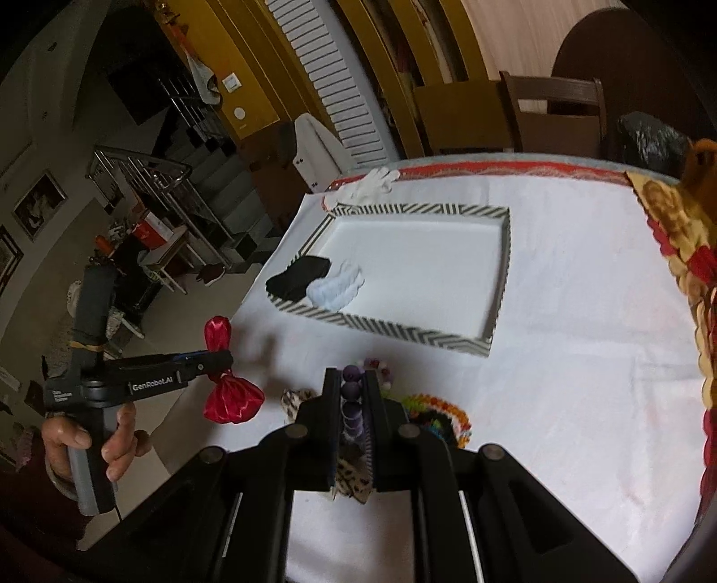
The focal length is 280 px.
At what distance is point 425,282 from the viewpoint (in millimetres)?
357

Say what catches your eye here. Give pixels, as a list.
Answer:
- leopard-print bow (298, 399)
- purple bead bracelet (352, 404)

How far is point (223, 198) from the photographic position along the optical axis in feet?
7.897

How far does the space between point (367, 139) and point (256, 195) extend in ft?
6.107

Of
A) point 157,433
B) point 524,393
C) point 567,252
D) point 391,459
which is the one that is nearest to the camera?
point 391,459

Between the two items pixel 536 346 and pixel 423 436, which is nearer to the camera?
pixel 423 436

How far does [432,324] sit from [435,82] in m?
0.960

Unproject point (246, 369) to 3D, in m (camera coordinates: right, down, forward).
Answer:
(-0.154, 0.096, 0.394)

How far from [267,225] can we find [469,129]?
2079 mm

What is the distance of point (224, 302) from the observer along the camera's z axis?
202.6cm

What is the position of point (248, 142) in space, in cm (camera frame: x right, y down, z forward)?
(-47.1, -78.4, 108.4)

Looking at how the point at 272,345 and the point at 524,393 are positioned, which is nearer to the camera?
the point at 524,393

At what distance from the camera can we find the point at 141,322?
264.7cm

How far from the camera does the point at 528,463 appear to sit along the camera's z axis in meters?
0.179

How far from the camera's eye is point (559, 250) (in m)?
0.296

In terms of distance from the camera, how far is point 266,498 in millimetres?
49

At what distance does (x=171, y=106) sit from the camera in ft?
8.343

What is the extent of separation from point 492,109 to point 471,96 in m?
0.088
